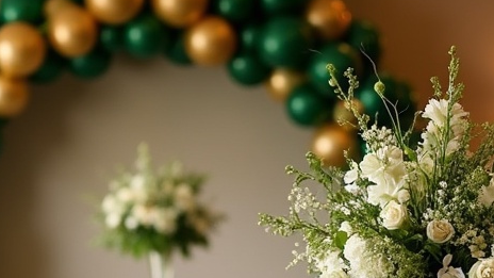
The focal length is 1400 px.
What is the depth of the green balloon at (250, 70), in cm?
889.8
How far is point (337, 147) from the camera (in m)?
8.891
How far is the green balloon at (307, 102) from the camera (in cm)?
882.0
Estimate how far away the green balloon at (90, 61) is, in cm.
896.1
